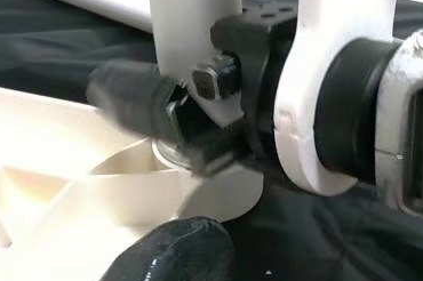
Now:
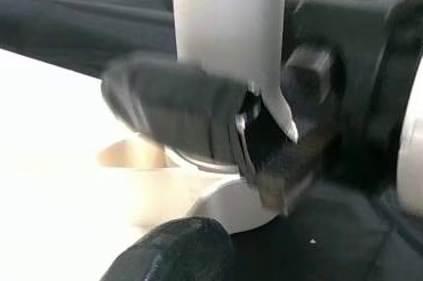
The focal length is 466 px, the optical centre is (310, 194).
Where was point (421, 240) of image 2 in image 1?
[370, 265]
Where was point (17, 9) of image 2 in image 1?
out of view
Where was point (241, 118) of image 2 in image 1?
moved
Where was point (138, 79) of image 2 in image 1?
moved
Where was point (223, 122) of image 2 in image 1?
moved
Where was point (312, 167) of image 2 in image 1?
moved
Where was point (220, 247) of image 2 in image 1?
on the gripper
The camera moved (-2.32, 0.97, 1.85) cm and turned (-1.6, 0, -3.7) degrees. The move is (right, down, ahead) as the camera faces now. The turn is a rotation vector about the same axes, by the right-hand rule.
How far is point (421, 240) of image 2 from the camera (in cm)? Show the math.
Match in image 1: (370, 265)
Lens distortion: small
With the camera's turn undone = (370, 265) rotated by (1.6, 0, 3.7) degrees = (365, 255)
Parallax in x = 365 − 421 = -56 px
Pixels from centre = 365 − 310 = 55 px
Depth = (focal length × move right − pixels from centre × move ahead) ÷ parallax = (466 × (-2.32) − 55 × 1.85) ÷ (-56) = (-1081.12 − 101.75) ÷ (-56) = -1182.87 ÷ (-56) = 21.1 cm
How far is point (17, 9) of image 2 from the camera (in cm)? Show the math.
Match in image 1: out of view, so can't triangulate
Depth by eye ≈ 28.9 cm
